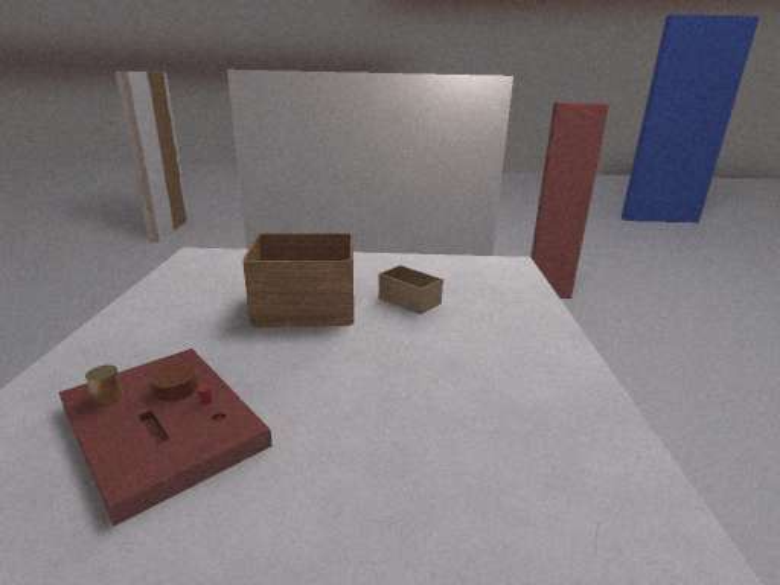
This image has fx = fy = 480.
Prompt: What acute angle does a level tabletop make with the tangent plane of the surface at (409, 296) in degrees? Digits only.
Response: 90

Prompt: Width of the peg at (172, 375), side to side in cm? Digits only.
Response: 3.4

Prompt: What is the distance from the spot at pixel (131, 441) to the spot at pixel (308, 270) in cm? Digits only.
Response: 22.9

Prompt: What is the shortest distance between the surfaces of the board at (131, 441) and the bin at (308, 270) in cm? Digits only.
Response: 8.1

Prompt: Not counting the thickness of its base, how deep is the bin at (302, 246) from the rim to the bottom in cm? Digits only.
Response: 7.3

